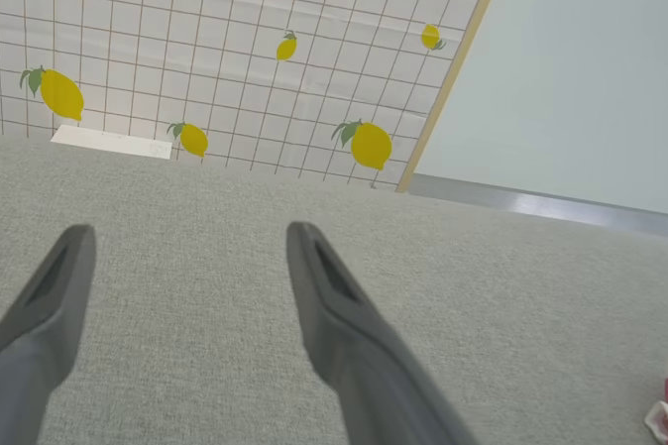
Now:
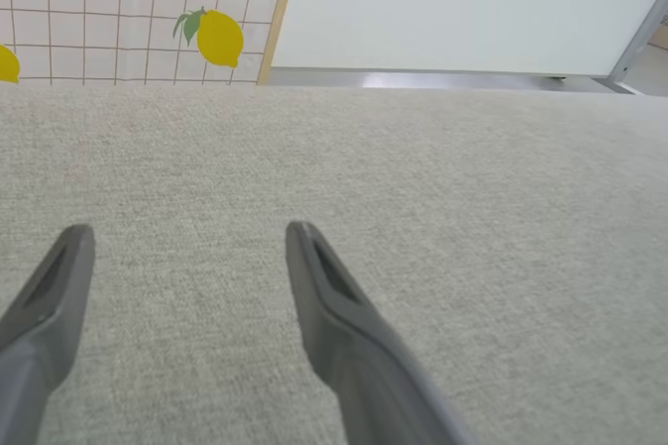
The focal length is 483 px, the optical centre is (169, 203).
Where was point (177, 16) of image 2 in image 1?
[338, 124]
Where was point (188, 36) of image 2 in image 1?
[344, 140]
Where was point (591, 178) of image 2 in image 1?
[625, 290]
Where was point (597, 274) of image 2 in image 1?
[592, 333]
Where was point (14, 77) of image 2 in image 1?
[201, 153]
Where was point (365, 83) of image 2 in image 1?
[515, 204]
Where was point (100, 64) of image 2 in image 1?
[268, 152]
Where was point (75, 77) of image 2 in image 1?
[247, 159]
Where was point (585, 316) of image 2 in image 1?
[571, 347]
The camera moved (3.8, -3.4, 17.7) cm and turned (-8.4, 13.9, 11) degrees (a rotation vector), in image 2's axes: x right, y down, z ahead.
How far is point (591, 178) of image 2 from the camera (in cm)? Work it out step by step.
In image 1: (625, 290)
Lens distortion: too large to triangulate
Depth by eye: about 21.9 cm
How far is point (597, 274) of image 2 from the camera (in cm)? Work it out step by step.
In image 1: (592, 333)
Lens distortion: too large to triangulate
Depth by eye: about 16.1 cm
